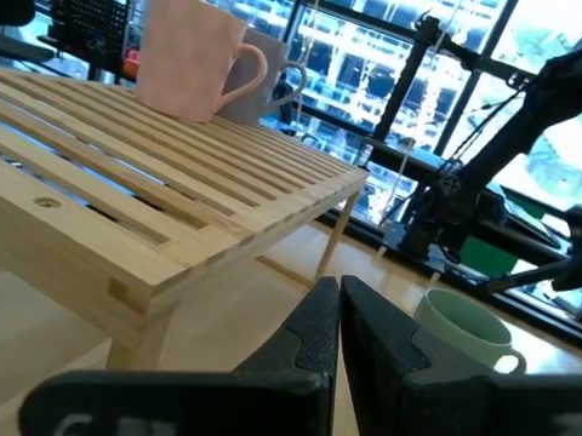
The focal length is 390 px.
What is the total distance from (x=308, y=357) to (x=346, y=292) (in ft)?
0.107

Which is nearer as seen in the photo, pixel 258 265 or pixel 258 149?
pixel 258 149

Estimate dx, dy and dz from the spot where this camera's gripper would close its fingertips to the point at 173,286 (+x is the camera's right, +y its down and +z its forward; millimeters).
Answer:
(-50, 2, 19)

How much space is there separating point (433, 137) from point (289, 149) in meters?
2.668

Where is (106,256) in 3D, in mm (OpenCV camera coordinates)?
(-57, 12, 121)

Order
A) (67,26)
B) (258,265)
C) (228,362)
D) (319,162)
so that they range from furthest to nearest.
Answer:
(67,26)
(258,265)
(319,162)
(228,362)

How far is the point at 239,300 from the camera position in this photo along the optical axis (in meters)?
0.438

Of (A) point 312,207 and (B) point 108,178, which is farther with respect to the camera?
(A) point 312,207

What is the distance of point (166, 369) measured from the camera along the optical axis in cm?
30.9

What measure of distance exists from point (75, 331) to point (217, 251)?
0.753ft

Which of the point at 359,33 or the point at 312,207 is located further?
the point at 359,33

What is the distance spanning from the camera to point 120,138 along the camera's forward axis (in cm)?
24.6

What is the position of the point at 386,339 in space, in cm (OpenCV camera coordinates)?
(1.7, 2.1, 6.8)

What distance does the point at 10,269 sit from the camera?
0.452ft

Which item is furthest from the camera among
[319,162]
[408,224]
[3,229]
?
[408,224]

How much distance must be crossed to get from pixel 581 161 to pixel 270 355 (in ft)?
11.940

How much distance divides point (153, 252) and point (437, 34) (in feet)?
4.081

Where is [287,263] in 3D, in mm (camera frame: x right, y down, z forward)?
(-4, 66, 570)

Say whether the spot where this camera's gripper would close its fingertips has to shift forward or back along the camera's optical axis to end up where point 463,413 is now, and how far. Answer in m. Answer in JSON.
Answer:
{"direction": "back", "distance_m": 0.069}

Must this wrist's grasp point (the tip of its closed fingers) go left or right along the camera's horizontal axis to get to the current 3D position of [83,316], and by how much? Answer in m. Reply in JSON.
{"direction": "left", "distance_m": 0.081}

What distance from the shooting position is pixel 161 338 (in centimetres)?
13.7

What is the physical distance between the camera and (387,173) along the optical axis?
4.260ft

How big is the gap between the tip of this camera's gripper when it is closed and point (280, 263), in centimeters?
43.8

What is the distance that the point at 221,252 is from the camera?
153mm

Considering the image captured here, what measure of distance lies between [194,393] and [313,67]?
11.362 feet

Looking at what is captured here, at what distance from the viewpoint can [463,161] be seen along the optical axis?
75.4 cm

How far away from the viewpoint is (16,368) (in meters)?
0.264
